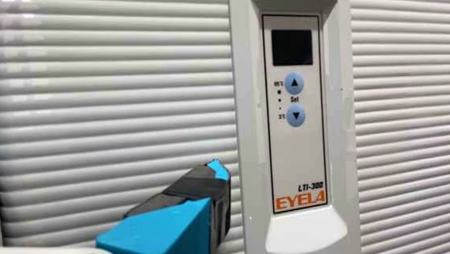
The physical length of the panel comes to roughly 12.0 cm.
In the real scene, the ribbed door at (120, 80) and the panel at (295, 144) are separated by 11.3 cm, point to point.
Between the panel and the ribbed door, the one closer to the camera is the ribbed door.
